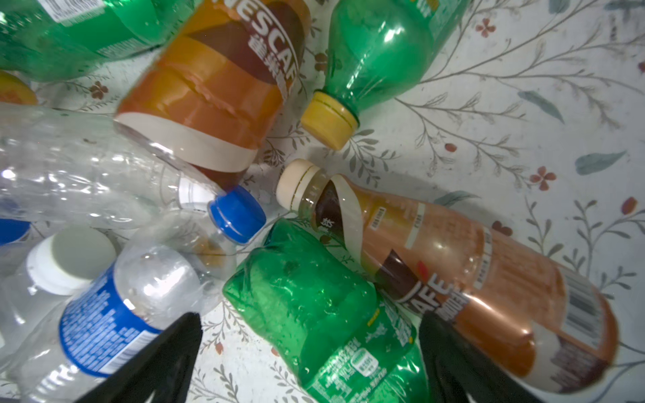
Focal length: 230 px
Would a gripper moving from the amber coffee bottle at (470, 278) to the crushed green bottle at (313, 297) need to go leftward in the frame? Yes
Viewed from the camera, which direction does the crushed green bottle at (313, 297) move if it trades places with the amber coffee bottle at (470, 278): right or left? Right
